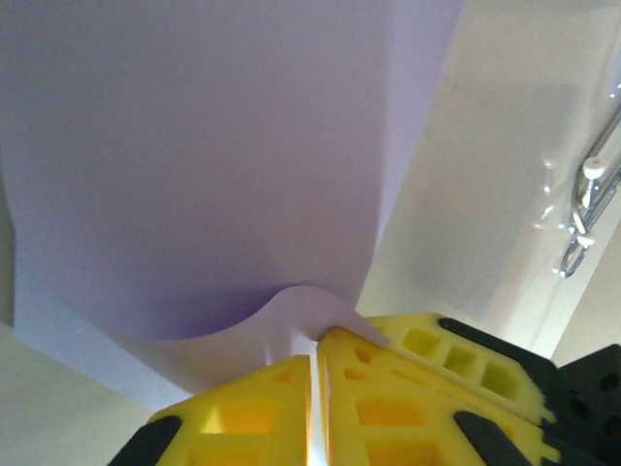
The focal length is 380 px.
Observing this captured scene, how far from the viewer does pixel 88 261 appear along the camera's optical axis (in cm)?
6.9

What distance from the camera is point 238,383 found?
75mm

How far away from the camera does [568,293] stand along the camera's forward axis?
439 millimetres

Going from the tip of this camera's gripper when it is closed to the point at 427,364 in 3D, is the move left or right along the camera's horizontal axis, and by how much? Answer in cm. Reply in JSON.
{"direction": "right", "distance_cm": 3.1}

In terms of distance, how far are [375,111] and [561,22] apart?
121mm

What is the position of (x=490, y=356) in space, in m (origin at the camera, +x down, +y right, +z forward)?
(0.038, 0.054, 0.115)

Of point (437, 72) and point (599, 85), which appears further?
point (599, 85)

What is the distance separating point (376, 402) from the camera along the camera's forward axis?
0.071m

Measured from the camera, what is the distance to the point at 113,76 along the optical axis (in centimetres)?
6.1

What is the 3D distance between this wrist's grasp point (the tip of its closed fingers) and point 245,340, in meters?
0.021

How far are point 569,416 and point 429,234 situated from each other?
0.074 m

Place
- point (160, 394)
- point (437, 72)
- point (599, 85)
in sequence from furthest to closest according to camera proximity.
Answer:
point (599, 85), point (437, 72), point (160, 394)

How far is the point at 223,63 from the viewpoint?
2.84 inches

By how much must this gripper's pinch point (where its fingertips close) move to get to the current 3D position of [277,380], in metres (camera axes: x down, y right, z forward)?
(-0.005, -0.009, -0.015)

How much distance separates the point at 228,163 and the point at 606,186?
358 millimetres

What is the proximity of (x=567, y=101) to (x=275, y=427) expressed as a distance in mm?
225

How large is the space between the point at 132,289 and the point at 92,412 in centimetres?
2.9

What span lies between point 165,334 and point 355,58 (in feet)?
0.261

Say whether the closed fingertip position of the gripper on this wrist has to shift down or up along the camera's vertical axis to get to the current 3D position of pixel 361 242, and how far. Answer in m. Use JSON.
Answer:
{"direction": "up", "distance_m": 0.032}

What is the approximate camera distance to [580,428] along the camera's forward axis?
0.348 feet

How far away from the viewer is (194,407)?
6.7 cm

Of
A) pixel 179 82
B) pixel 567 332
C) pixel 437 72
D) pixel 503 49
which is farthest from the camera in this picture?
pixel 567 332

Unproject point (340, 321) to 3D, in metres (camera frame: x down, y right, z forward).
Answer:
(0.025, 0.008, 0.109)

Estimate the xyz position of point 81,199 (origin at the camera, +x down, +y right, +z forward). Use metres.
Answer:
(-0.006, -0.039, 0.065)

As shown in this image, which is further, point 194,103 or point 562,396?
point 562,396

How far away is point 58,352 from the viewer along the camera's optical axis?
0.072 m

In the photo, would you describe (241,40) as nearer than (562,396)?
Yes
